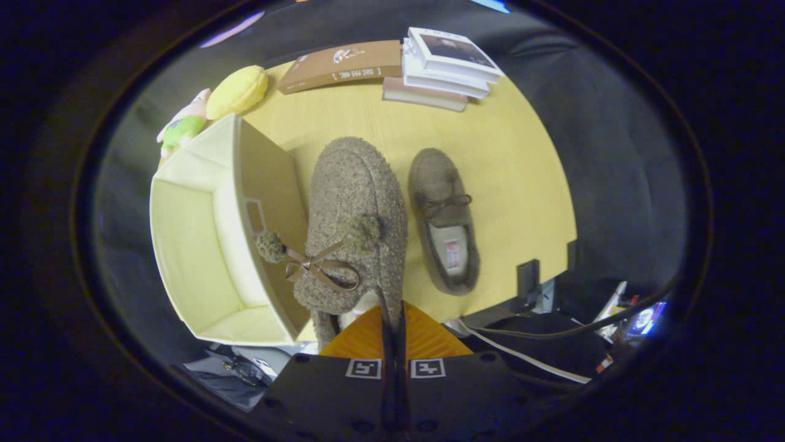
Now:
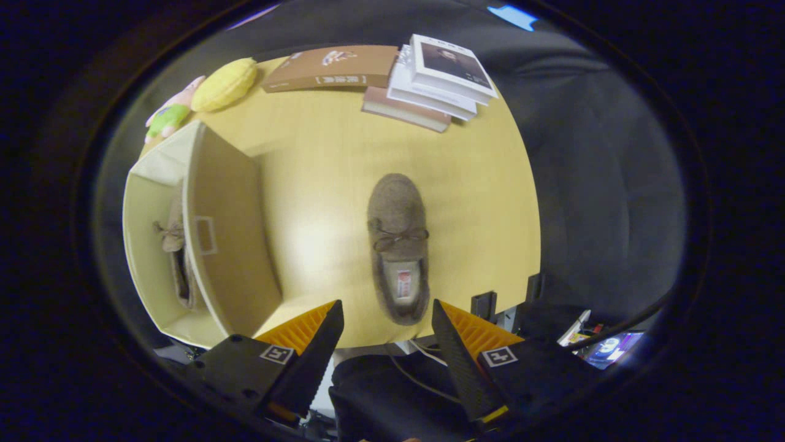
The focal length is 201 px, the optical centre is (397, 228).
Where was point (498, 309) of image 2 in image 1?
[542, 278]
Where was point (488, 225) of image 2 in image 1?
[521, 194]
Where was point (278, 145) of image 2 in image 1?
[309, 138]
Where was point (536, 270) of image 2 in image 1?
[573, 236]
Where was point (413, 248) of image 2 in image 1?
[459, 212]
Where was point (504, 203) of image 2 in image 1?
[532, 172]
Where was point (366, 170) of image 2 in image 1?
[400, 151]
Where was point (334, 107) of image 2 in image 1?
[356, 99]
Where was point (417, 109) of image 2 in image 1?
[435, 92]
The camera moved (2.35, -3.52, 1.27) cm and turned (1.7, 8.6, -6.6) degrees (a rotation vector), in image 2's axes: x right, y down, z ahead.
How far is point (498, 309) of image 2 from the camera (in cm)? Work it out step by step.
Same point in image 1: (542, 278)
Lens distortion: too large to triangulate
Depth by eye ≈ 36.2 cm
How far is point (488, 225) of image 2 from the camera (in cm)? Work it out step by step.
Same point in image 1: (521, 194)
Lens distortion: too large to triangulate
Depth by eye ≈ 36.1 cm
